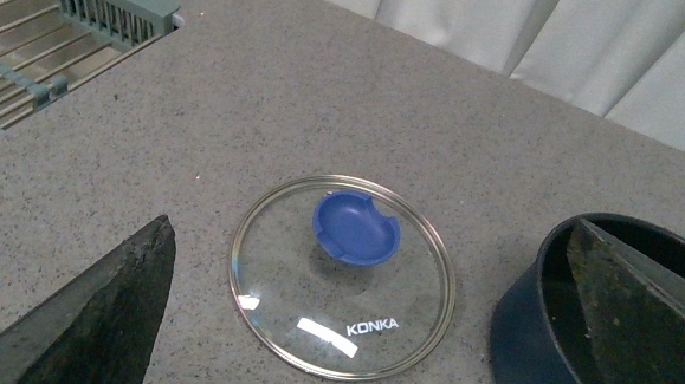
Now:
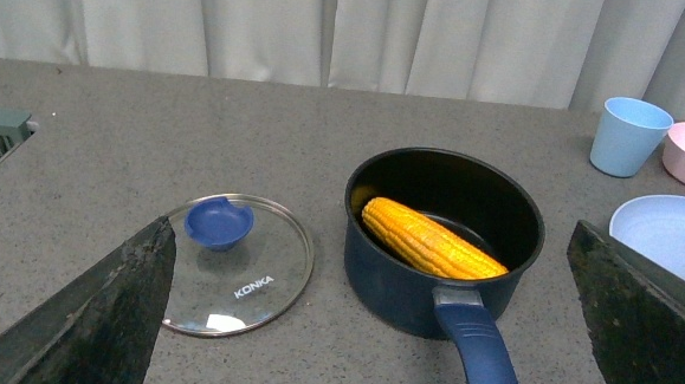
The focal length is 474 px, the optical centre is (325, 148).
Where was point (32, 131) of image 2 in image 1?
[176, 26]
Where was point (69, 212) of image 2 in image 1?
[186, 137]
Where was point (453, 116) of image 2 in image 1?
[663, 169]
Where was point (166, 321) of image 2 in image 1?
[253, 325]
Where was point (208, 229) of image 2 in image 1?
[340, 233]
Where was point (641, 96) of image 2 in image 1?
out of view
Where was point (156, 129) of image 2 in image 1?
[304, 67]
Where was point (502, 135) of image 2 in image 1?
out of view
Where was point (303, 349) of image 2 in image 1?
out of view
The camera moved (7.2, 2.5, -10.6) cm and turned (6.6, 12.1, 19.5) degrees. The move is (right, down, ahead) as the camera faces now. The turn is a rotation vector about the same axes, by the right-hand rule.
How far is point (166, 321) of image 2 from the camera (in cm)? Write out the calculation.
In image 1: (253, 325)
Lens distortion: small
Corrected for the turn = (253, 325) rotated by (-6.6, -12.1, -19.5) degrees = (222, 432)
Parallax in y = 432 − 321 = 111 px
Pixels from centre = 432 − 148 = 284 px
Depth = (focal length × move down − pixels from centre × move ahead) / parallax = (474 × 2.5 − 284 × (-10.6)) / 111 = (1185 − (-3010.4)) / 111 = 4195.4 / 111 = 37.8 cm
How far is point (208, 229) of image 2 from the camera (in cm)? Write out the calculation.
In image 1: (340, 233)
Lens distortion: small
Corrected for the turn = (340, 233) rotated by (-6.6, -12.1, -19.5) degrees = (278, 298)
Parallax in x = 278 − 208 = 70 px
Pixels from centre = 278 − 325 = -47 px
Depth = (focal length × move right − pixels from centre × move ahead) / parallax = (474 × 7.2 − (-47) × (-10.6)) / 70 = (3412.8 − 498.2) / 70 = 2914.6 / 70 = 41.6 cm
